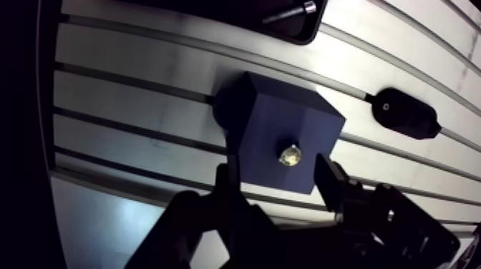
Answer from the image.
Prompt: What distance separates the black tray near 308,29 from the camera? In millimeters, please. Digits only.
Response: 221

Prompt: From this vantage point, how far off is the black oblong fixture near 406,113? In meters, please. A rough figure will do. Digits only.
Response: 0.26

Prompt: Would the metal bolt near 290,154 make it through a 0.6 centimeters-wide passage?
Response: no

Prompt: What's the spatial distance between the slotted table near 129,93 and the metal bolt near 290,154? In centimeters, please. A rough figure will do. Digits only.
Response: 16

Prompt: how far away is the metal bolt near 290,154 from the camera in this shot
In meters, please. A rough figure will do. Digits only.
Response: 0.20

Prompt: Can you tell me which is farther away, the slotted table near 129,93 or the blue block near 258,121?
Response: slotted table

